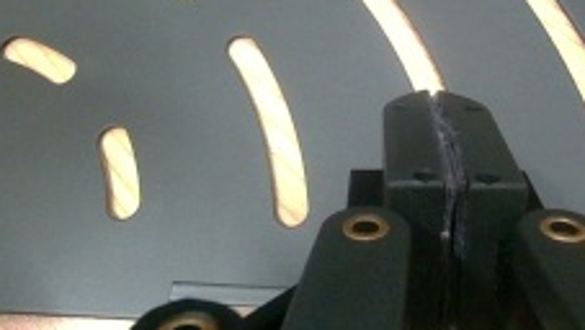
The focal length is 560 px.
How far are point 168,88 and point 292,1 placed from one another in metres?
0.04

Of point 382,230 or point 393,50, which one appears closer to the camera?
point 382,230

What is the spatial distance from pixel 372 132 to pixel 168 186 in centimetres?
5.2

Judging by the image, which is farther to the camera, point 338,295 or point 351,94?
point 351,94

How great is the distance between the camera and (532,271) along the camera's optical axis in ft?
0.21

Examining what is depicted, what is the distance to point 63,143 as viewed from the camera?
156 millimetres

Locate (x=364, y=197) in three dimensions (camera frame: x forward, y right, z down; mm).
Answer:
(91, 12, 5)

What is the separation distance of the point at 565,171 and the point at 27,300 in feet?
0.42

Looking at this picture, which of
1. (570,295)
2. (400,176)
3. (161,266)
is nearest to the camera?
(570,295)

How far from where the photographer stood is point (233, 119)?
5.89 inches

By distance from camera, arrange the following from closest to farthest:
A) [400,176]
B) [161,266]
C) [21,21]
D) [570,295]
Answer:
[570,295] < [400,176] < [161,266] < [21,21]

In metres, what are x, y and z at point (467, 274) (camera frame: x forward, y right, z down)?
(0.081, 0.026, 0.016)

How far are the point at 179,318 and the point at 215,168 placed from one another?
83 millimetres

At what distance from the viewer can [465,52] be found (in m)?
0.14

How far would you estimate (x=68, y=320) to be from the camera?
0.455 feet

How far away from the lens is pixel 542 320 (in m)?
0.06

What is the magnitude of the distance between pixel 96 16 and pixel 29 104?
0.102ft

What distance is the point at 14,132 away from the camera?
16.0 centimetres

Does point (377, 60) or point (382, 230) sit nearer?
point (382, 230)

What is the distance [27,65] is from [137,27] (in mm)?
32

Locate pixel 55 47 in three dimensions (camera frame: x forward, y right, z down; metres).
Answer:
(0.169, -0.067, -0.034)

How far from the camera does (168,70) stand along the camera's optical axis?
15.9 centimetres

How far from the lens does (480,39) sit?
146 millimetres
